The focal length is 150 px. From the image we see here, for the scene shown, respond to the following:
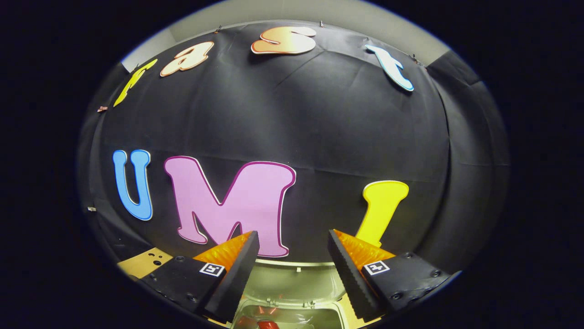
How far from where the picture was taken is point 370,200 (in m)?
0.315

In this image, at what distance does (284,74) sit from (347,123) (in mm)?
202

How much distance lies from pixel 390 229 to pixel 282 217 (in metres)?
0.327

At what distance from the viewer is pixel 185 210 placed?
12.05 inches

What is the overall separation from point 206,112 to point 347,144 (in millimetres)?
338

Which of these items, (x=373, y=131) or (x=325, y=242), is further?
(x=325, y=242)

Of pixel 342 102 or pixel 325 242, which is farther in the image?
pixel 325 242

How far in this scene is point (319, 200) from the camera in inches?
12.43

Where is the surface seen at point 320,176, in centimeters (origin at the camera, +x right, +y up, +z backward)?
(6.0, -1.9, -30.9)

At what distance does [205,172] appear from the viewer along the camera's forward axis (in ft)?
0.973

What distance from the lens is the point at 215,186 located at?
302mm

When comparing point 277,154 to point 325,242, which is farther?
point 325,242

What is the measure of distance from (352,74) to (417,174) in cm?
36.6

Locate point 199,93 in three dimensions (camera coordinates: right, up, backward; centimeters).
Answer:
(-23.9, 21.9, -27.3)

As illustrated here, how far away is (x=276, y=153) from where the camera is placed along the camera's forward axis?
11.85 inches

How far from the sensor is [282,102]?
0.952ft

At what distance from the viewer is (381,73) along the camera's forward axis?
0.932 ft

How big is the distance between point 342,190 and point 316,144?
0.130 meters

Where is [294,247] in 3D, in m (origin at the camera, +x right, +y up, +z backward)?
(0.005, -0.234, -0.333)

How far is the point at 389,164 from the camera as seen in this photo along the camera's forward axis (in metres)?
0.309

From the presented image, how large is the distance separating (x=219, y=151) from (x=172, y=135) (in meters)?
0.160
